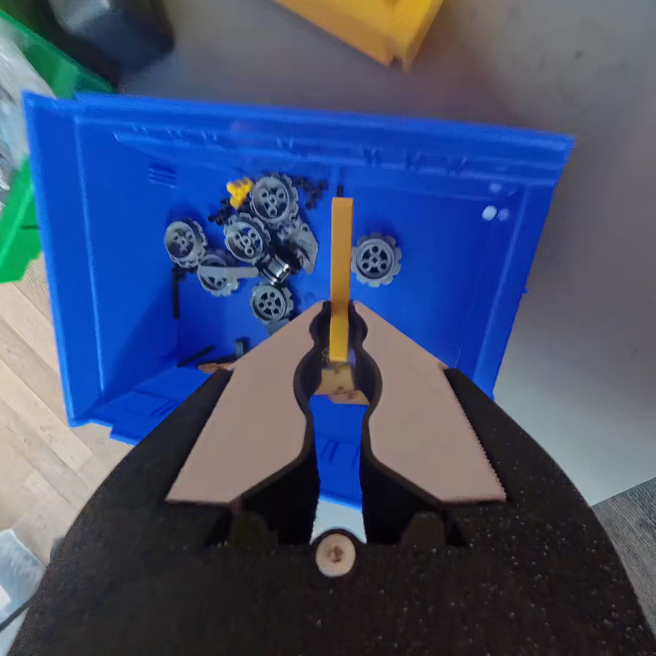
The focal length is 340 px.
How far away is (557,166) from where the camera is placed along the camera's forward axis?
16.0cm

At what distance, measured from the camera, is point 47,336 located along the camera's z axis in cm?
132.0

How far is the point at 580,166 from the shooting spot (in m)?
0.219

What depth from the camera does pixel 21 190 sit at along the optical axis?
0.282m

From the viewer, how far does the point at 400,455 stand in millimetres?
70

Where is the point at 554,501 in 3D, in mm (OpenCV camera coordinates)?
(43, 33, 60)

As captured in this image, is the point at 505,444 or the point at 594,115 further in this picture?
the point at 594,115

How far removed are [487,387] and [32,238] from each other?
39.3 centimetres

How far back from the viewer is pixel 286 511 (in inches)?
2.76

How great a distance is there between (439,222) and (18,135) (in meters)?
0.309

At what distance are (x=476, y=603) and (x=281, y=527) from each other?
0.137 ft

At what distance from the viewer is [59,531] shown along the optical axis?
1.602 m

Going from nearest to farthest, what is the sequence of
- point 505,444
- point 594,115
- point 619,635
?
1. point 619,635
2. point 505,444
3. point 594,115

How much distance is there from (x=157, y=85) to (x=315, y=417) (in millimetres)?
293

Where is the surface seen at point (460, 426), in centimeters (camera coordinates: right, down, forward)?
(3.1, 2.3, 7.7)

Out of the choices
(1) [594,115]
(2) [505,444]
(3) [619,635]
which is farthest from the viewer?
(1) [594,115]

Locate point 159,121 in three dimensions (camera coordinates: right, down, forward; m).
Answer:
(-0.093, -0.115, 0.202)

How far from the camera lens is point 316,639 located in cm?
4.2

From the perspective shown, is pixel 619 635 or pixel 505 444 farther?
pixel 505 444

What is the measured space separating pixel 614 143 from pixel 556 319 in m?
0.117

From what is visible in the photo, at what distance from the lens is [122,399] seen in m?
0.289

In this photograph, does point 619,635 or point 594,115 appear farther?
point 594,115
